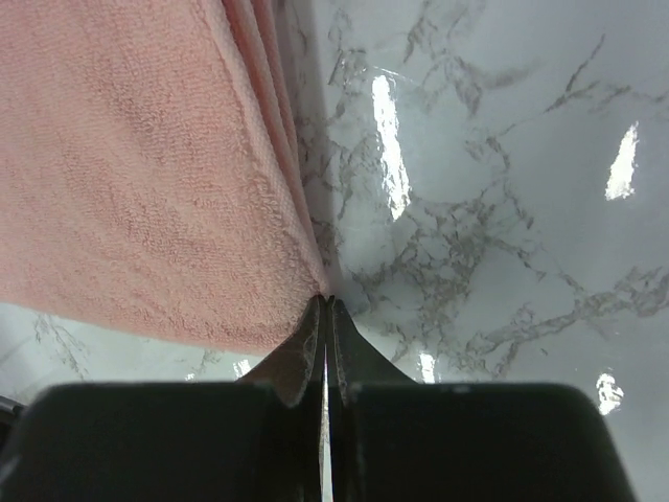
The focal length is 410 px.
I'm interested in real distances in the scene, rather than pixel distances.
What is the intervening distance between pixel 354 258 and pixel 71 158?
0.131 metres

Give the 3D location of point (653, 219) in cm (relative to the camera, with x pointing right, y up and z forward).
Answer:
(7.5, 0.8, 9.4)

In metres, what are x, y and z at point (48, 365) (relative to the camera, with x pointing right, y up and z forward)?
(-0.226, -0.090, 0.321)

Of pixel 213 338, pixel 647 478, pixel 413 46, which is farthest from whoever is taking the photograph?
pixel 213 338

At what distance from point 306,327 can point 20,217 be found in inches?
7.20

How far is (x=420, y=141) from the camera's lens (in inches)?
4.40

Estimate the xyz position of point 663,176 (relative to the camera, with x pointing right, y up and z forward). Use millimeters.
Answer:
(74, 17, 90)

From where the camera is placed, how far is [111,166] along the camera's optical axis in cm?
16.3

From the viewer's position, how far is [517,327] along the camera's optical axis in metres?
0.122

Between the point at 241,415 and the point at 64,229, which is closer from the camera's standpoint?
the point at 241,415

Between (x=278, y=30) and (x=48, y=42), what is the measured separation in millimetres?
97

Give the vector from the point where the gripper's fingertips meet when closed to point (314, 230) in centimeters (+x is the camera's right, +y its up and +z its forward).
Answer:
(-0.5, 2.8, -0.7)

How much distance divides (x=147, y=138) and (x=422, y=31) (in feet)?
0.337

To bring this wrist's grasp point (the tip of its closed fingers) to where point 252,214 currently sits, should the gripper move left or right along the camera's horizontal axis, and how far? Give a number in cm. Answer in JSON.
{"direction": "left", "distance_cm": 2.6}

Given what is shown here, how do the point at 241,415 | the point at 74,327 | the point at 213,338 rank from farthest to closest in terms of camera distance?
1. the point at 74,327
2. the point at 213,338
3. the point at 241,415

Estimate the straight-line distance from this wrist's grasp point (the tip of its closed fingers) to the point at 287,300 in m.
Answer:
0.017

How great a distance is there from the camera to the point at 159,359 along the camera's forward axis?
0.761 feet

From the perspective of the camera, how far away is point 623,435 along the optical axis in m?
0.121

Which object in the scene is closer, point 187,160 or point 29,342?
point 187,160

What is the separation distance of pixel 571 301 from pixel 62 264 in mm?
231

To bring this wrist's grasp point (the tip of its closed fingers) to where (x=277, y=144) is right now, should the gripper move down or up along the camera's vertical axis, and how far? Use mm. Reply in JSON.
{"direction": "up", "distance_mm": 54}

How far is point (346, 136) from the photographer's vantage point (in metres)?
0.121

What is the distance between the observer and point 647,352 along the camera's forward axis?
0.108 m

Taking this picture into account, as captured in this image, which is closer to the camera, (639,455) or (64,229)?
(639,455)

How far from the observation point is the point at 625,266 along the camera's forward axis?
101 millimetres

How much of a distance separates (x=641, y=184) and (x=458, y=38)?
5.4 cm

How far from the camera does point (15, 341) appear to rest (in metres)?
0.333
